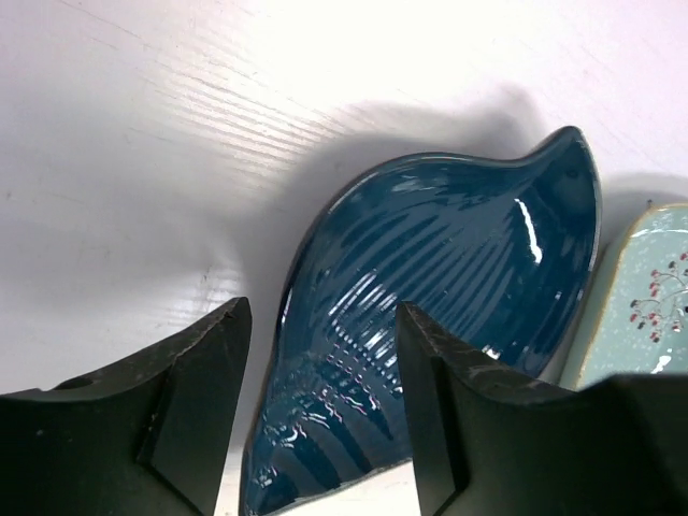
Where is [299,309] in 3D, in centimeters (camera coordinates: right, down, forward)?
(-1.4, 1.8, 16.4)

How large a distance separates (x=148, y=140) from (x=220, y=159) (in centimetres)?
2.4

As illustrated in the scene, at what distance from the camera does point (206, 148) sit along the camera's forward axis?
0.149m

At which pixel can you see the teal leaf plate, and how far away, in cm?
(452, 270), 19.1 cm

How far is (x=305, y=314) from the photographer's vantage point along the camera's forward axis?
0.548 ft

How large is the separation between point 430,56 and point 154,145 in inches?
4.42

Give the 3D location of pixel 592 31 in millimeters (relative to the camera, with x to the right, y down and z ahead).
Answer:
(122, -110, 199)

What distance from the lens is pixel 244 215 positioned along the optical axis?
0.163 metres

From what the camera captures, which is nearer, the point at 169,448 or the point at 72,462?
the point at 72,462

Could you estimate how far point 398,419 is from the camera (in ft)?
0.674

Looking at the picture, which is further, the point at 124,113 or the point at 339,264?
the point at 339,264

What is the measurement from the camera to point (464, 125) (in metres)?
0.187

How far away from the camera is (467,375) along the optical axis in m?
0.080

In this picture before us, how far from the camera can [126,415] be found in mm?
65

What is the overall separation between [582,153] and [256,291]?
149 millimetres

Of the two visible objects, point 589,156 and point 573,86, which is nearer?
point 589,156

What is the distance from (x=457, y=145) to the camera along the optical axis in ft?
0.622

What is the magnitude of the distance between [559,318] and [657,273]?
118mm
